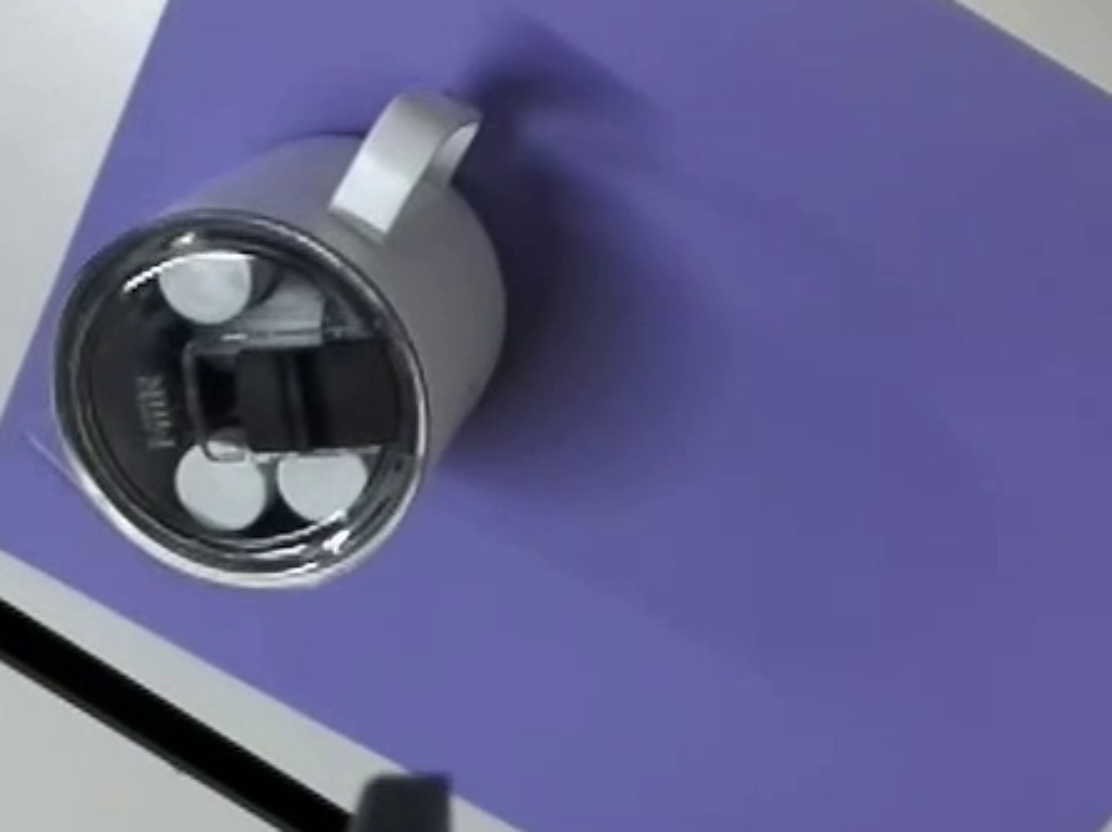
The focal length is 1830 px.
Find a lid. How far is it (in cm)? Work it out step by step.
Pixel: (238, 382)
Endpoints: (56, 397), (420, 397)
Span in the image = 420 - 56 = 364 px
Physical span ≈ 8.1 cm
Distance from the camera = focal length · physical span / span in the image = 1830 · 8.1 / 364 = 40.7 cm
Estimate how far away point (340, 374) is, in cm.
39.8
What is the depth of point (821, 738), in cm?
52.8
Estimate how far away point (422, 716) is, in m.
0.542
